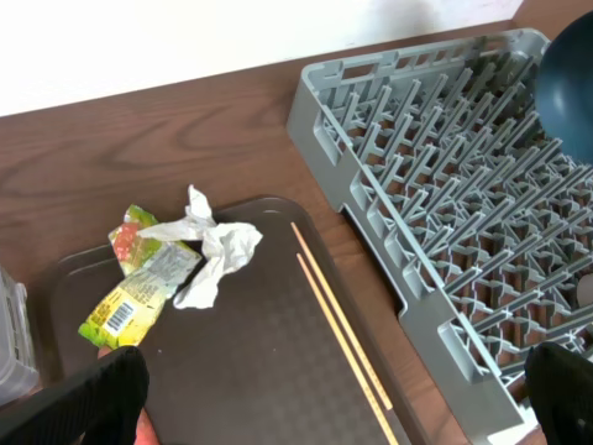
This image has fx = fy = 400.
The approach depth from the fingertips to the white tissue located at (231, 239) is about 28.3 cm.
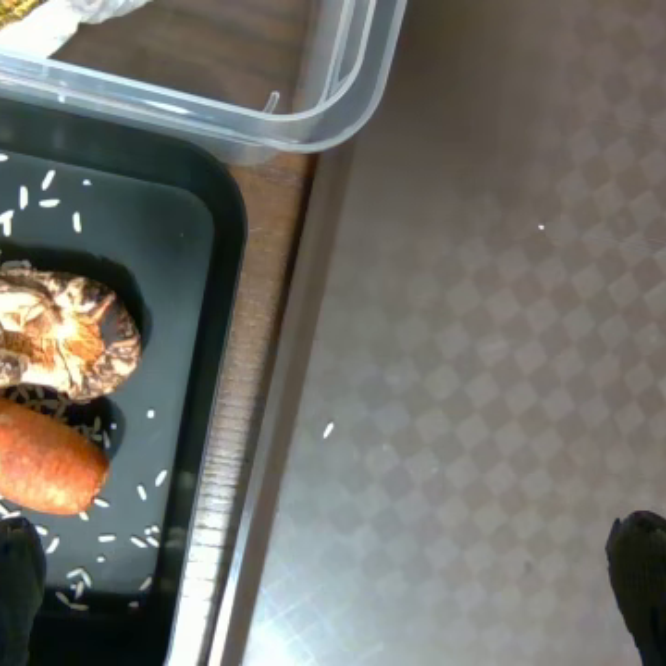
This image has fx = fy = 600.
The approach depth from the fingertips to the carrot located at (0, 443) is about 8.4 cm.
